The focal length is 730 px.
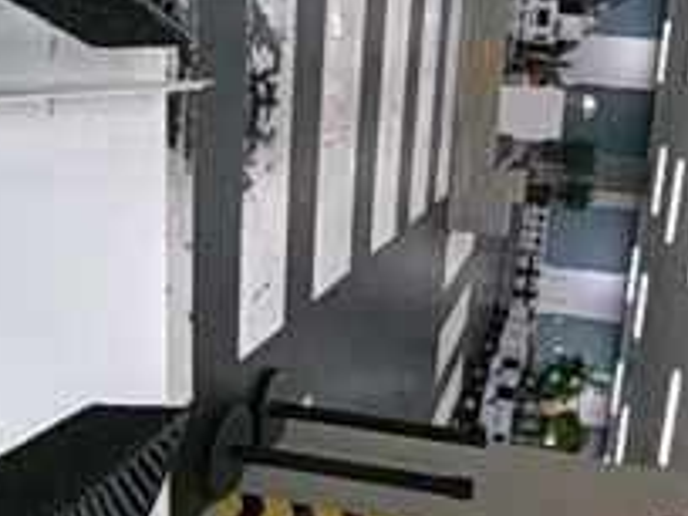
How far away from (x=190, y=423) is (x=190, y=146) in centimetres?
88.3

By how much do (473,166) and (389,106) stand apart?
2.817 meters

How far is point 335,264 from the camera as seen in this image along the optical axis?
143.58 inches

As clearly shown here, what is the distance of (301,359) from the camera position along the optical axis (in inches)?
132.67

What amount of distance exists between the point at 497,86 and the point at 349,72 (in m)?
4.572

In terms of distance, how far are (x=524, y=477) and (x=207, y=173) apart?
174.1 cm

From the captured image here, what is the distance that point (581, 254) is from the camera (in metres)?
13.277

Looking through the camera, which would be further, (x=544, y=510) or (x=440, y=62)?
(x=440, y=62)

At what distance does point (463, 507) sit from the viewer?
2.742 m

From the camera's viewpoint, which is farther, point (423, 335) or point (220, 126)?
point (423, 335)

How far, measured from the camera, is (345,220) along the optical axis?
3.710 meters

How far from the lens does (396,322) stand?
5099 mm

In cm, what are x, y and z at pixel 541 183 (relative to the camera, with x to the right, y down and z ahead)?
(367.6, -138.3, 1324.2)

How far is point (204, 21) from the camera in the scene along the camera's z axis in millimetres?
2148

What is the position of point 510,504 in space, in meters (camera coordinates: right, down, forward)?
(0.640, 0.941, 2.769)

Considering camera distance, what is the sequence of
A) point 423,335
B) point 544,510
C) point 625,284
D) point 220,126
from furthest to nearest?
point 625,284 → point 423,335 → point 544,510 → point 220,126

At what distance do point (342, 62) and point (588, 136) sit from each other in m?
10.504

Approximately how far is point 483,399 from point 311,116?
7.068 meters

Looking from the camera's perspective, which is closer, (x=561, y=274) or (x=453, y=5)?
(x=453, y=5)

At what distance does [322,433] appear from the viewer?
326.2cm

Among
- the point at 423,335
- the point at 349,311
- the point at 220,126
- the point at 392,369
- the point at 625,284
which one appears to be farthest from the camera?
the point at 625,284

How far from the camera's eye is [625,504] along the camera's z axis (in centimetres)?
275.5

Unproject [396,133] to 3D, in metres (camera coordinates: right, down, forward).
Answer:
(0.323, -0.757, 4.399)
